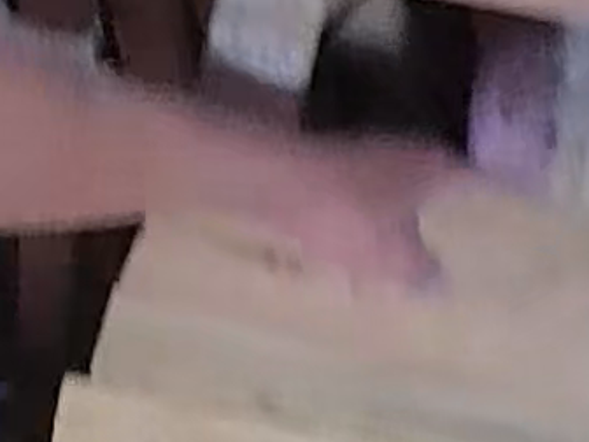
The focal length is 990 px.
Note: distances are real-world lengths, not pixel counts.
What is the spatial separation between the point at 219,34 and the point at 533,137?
0.517 m

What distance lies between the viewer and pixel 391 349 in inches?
20.85

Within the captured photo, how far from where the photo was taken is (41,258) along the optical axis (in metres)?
0.784

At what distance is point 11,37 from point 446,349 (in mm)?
275

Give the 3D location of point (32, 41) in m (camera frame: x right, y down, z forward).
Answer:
(-0.098, -0.067, 0.384)

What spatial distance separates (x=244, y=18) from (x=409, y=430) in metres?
0.274

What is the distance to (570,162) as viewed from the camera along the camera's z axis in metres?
1.029

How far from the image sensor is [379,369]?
0.531 metres

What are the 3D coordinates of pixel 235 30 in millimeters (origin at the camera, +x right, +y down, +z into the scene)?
(-36, -118, 623)

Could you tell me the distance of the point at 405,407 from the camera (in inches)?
20.80

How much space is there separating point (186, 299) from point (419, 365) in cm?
13.2

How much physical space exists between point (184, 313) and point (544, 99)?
60.6 cm

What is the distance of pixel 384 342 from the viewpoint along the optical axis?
530mm

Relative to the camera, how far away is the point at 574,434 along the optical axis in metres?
0.523

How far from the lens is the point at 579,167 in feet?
3.372

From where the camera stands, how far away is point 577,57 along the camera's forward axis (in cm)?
100.4

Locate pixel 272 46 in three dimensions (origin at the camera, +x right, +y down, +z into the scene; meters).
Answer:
(-0.013, -0.109, 0.624)
